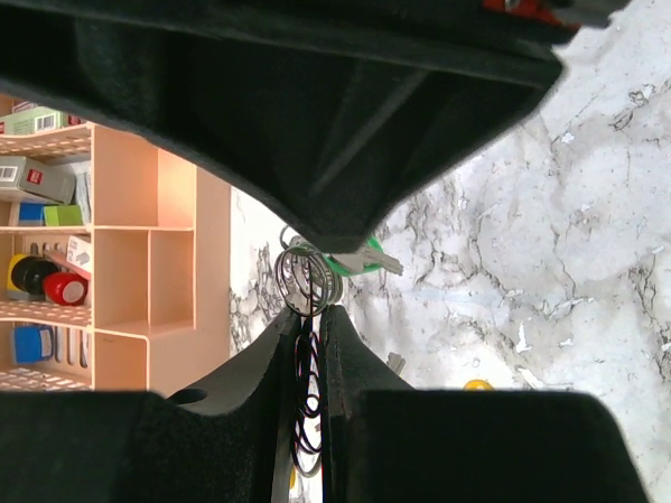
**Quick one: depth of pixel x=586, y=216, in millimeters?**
roughly 264 mm

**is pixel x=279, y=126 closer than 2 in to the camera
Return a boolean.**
false

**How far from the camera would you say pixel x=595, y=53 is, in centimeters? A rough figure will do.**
roughly 26 cm

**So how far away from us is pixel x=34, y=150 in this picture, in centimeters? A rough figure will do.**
roughly 42 cm

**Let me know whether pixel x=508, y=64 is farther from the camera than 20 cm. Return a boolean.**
false

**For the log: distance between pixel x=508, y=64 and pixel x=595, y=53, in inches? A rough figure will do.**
roughly 10 in

